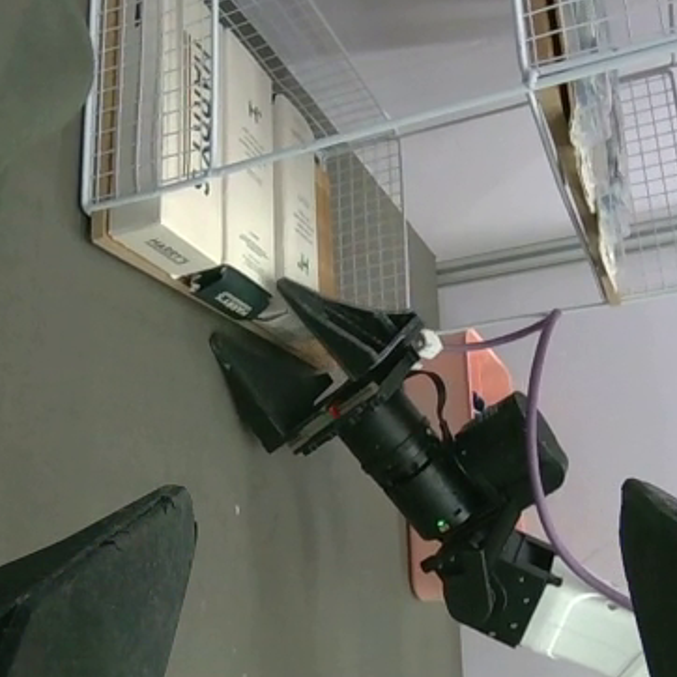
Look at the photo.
Which way is the slim white box at [167, 72] from the fingertips, left or right, and how far? Reply in plain English.
Around 5.1in to the left.
How far forward must the end effector still travel before its fingertips draw level with the slim white box at [167, 72]? Reply in plain English.
12.1in more.
